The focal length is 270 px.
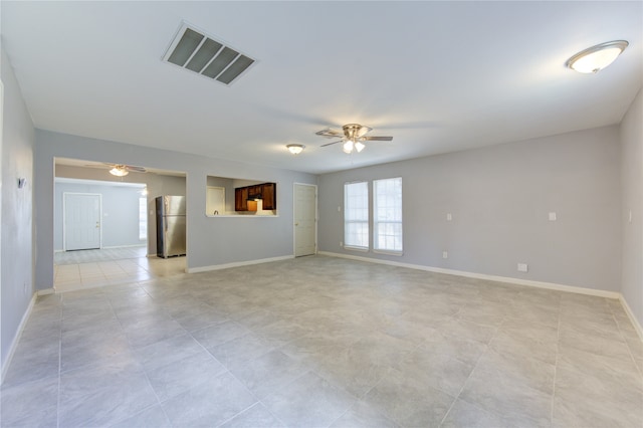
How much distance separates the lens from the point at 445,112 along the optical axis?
10.8 feet

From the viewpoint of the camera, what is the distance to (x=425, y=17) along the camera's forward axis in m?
1.72

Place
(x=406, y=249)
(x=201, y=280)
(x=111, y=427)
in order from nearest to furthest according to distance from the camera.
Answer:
(x=111, y=427) < (x=201, y=280) < (x=406, y=249)

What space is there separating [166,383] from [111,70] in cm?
261

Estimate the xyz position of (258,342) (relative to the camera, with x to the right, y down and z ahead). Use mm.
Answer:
(-590, 1204, 2527)

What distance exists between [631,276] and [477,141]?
103 inches

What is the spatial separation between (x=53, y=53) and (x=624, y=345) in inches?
216

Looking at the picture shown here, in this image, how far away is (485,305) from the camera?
350 centimetres

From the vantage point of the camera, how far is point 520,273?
14.9ft

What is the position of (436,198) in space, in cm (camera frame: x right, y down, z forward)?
(240, -32, 561)

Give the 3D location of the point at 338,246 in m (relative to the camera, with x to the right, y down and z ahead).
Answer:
(0.47, 0.92, 7.61)

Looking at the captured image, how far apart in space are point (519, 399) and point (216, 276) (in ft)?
15.7

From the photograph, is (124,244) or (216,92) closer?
(216,92)

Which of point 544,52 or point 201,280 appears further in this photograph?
point 201,280

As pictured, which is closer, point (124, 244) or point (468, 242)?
point (468, 242)

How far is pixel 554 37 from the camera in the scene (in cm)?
192

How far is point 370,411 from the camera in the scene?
5.38ft

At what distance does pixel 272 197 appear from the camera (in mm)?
7645

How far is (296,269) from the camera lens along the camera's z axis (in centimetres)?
589

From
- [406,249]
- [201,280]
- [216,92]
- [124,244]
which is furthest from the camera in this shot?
[124,244]

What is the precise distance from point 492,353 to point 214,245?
526 centimetres

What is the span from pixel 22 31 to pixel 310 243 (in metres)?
6.76

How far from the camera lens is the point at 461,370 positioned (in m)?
2.06
